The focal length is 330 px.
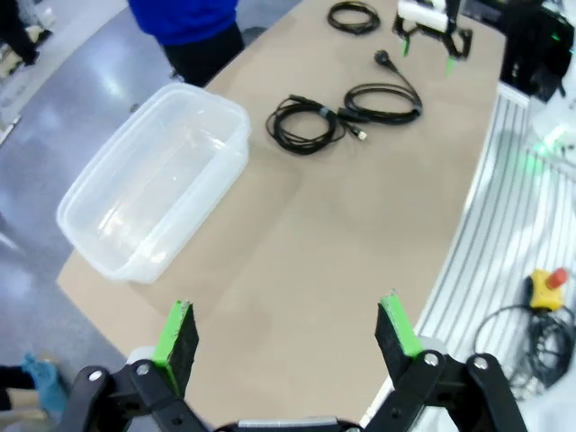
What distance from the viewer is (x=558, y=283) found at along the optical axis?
0.48m

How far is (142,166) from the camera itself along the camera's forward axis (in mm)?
582

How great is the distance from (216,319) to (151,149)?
0.34 m

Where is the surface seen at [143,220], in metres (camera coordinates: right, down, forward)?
(-0.259, -0.003, 0.550)

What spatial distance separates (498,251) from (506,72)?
1686 mm

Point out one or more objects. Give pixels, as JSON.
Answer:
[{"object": "cables", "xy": [323, 110]}]

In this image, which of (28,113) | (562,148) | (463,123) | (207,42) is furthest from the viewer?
(28,113)

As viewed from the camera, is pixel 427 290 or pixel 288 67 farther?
pixel 288 67

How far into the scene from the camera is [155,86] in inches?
79.34

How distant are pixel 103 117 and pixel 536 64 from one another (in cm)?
291.6

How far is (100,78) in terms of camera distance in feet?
7.08

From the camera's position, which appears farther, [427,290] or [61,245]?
[61,245]

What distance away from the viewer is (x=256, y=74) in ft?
2.25

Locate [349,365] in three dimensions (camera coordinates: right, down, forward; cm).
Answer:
(9.0, 20.8, 43.6)

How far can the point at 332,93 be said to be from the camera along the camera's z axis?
640 mm

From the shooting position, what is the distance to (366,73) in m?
0.66

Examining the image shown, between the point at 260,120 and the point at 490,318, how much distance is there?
62.6 cm

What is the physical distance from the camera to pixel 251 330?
1.536ft
